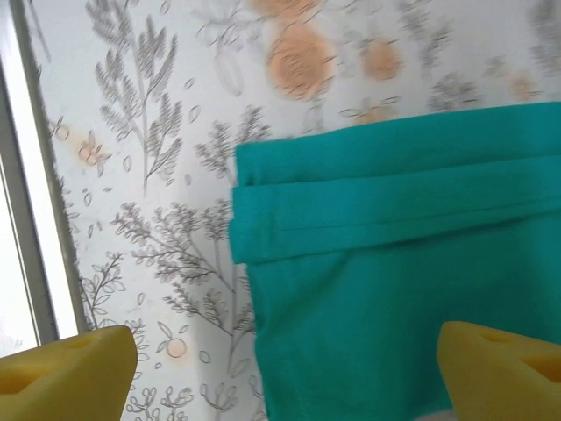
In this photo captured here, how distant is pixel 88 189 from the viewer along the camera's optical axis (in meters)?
0.150

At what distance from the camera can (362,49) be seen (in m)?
0.155

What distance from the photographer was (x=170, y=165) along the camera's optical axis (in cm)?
15.2

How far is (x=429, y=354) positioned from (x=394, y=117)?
108 millimetres

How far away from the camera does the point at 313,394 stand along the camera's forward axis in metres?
0.145

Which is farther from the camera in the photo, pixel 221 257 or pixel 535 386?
pixel 221 257

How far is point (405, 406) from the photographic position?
0.150m

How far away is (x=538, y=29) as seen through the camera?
0.160 meters

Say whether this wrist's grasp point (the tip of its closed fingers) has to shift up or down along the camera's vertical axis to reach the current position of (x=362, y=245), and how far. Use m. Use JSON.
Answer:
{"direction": "up", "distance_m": 0.021}

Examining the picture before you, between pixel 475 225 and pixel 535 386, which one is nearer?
pixel 535 386

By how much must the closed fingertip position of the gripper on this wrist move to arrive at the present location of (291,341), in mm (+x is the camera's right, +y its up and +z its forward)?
(2, -19, 50)

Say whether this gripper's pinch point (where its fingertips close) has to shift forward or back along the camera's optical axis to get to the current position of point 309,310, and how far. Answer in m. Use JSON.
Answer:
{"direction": "forward", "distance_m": 0.050}

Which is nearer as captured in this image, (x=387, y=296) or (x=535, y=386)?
(x=535, y=386)

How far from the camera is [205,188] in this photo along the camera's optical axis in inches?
6.03

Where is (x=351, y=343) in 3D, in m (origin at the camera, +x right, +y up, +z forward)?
(0.029, -0.057, 0.145)

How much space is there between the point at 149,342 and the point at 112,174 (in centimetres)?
7.8

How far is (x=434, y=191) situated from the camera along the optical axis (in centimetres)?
14.5

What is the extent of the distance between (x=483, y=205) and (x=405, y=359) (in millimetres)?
75

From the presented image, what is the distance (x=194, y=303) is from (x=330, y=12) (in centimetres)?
14.6

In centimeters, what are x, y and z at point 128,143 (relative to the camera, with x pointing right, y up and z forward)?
(-6.8, 2.9, 15.0)

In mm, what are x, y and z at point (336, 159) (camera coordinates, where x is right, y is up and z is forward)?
(23, 22, 149)

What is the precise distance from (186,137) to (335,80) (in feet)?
0.235

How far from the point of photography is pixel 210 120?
0.498ft

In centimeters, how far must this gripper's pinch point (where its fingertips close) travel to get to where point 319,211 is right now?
5.9

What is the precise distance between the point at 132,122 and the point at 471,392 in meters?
0.154
